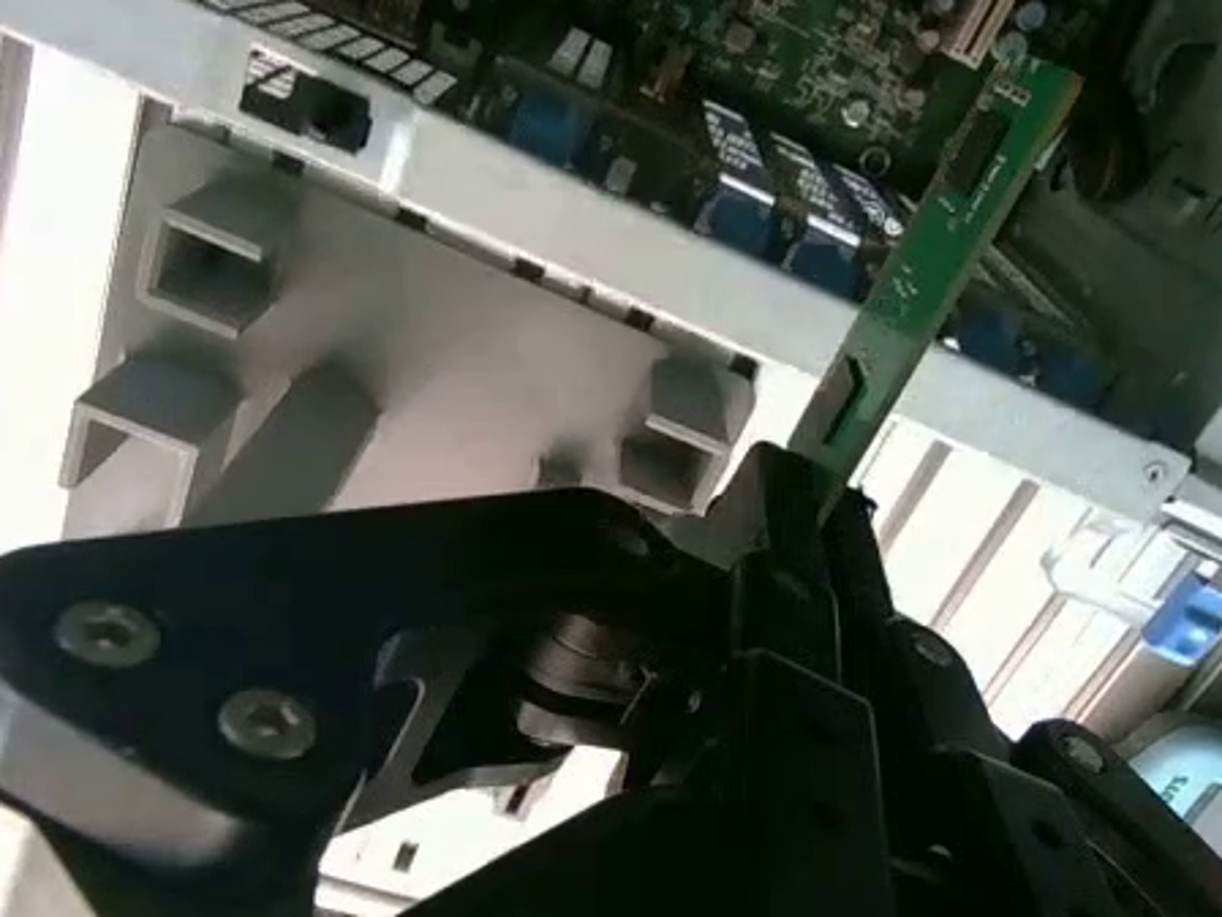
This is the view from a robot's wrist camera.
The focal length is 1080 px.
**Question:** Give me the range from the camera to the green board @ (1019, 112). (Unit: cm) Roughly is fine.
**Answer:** 14 centimeters

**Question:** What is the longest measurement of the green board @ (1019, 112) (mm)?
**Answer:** 61 millimeters

